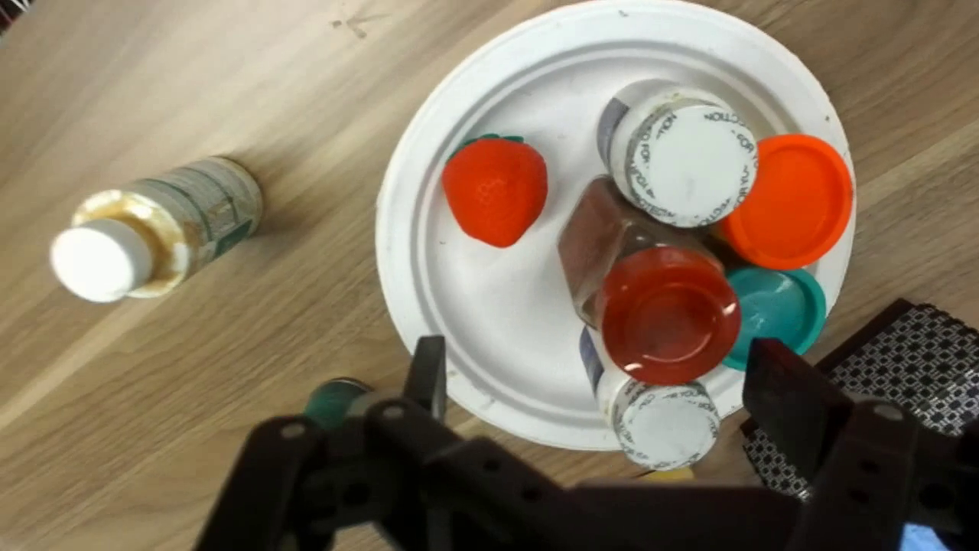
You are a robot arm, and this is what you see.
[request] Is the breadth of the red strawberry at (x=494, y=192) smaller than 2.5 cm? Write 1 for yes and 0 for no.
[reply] 0
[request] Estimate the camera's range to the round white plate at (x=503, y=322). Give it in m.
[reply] 0.294 m.
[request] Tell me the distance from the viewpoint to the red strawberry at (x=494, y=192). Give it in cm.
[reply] 22.7 cm from the camera.
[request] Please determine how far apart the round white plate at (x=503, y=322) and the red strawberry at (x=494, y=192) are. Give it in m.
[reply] Best guess: 0.089 m.
